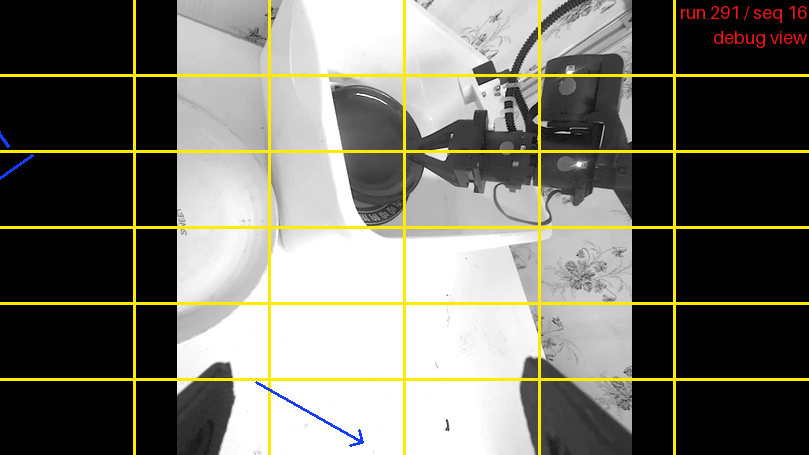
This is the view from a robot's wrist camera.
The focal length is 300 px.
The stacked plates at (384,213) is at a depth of 14.5 inches.
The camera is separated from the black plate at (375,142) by 15.3 inches.
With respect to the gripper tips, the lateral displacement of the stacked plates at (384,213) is 0.4 inches to the right.
